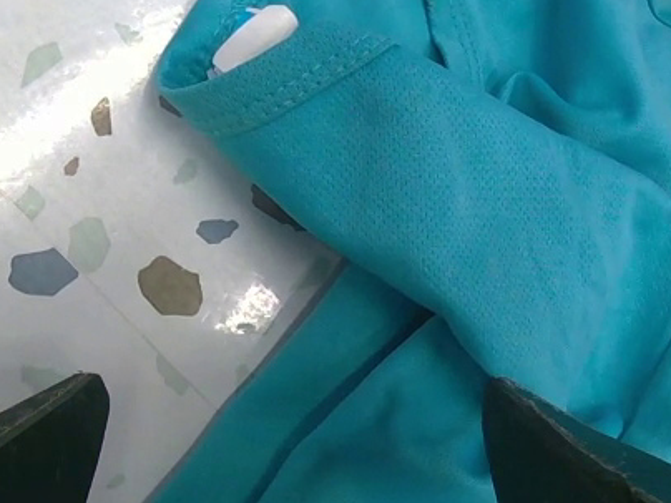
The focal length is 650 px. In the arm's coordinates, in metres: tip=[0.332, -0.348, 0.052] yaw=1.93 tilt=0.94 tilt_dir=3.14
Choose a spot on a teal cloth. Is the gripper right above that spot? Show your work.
Teal cloth: pixel (507, 110)
Going straight down, the gripper lands at: (234, 369)
Gap right in the image ~ 0.056 m
Gap up in the image ~ 0.070 m
Image right, in the arm's axes = (cos(yaw), sin(yaw)) = (cos(1.93), sin(1.93)) = (-0.352, 0.936)
Image up, in the arm's axes = (-sin(yaw), cos(yaw)) = (-0.936, -0.352)
Move = gap right * image right + gap up * image up = 0.056 * (-0.352, 0.936) + 0.070 * (-0.936, -0.352) = (-0.085, 0.028) m
New position = tip + move = (0.332, -0.348) + (-0.085, 0.028) = (0.247, -0.320) m
Distance to move = sqrt((-0.085)**2 + 0.028**2) = 0.089 m
Lined up (within 0.02 m)? 0.089 >= 0.02, so no
